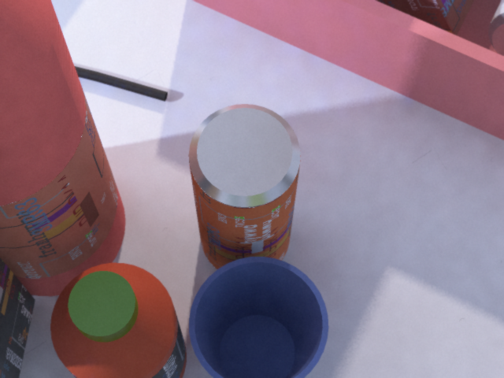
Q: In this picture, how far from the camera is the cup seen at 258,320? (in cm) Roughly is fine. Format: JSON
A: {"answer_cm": 56}
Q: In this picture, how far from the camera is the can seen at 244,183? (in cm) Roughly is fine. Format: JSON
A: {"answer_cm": 45}
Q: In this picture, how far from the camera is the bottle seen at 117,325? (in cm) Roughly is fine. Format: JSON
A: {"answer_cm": 43}
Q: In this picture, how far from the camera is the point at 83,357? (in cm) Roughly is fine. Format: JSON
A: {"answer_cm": 45}
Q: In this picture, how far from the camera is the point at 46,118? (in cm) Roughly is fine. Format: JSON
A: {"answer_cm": 39}
